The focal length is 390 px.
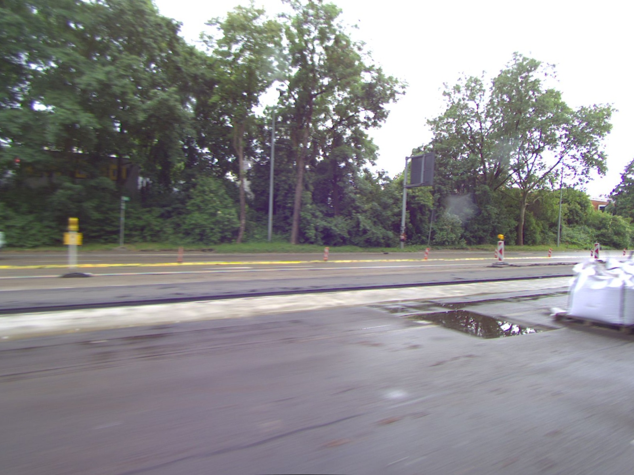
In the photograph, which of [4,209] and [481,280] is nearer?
[481,280]

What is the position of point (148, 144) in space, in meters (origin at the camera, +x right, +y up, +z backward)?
(-14.17, 7.48, -32.39)

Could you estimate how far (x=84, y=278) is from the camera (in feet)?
32.1

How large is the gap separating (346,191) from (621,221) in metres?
46.9

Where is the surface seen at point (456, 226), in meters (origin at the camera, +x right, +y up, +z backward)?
(12.93, 0.96, -36.68)

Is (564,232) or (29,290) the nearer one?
(29,290)

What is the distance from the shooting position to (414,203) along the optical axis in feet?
112

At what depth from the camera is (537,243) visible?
146 ft

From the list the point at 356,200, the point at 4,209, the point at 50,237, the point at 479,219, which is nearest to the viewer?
the point at 4,209

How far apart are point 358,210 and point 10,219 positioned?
22.4 m

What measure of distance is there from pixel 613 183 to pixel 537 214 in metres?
30.1

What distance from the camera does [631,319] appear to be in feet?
22.9

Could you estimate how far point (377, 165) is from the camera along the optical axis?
40.8m

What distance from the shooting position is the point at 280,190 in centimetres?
2902

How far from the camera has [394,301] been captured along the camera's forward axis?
8984mm

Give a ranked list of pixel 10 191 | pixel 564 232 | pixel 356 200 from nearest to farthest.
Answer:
pixel 10 191 < pixel 356 200 < pixel 564 232

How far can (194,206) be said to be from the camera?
79.8 ft

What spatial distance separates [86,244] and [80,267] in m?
10.5

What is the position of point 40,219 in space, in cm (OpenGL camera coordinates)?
(-1468, 94, -2029)

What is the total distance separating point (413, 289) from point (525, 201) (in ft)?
139

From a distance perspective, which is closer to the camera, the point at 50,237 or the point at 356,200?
the point at 50,237

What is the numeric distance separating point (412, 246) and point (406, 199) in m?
6.56

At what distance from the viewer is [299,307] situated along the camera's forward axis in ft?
26.5
